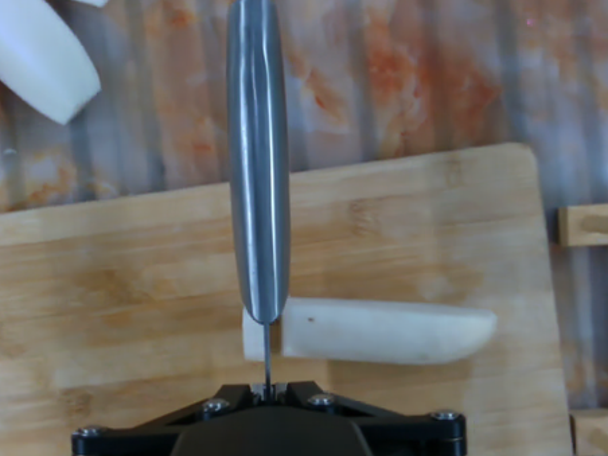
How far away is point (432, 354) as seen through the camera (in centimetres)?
30.8

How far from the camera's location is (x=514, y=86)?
0.341m

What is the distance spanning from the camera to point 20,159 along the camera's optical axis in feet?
1.113

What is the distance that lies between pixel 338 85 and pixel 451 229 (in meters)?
0.100

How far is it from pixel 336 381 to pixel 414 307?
2.30 inches

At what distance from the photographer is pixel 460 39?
34.0 cm

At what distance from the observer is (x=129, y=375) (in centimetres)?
32.5

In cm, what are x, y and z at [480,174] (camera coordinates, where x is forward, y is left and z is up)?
(32.5, -9.3, 2.8)

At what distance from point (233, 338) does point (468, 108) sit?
7.10 inches

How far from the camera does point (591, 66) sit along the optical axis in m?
0.341

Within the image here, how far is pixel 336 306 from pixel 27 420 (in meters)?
0.180

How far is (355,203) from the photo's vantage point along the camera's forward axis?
0.325m

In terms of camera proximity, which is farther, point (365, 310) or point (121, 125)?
point (121, 125)

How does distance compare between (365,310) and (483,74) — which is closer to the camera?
(365,310)

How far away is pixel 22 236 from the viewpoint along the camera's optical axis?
12.74 inches

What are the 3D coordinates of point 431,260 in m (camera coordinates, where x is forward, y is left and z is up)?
(0.326, -0.067, -0.017)

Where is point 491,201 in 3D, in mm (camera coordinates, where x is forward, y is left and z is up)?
(326, -99, 14)

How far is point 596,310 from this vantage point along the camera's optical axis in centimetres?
34.3

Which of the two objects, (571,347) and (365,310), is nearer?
(365,310)

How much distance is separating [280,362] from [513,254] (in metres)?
0.135

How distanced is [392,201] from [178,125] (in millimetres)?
126
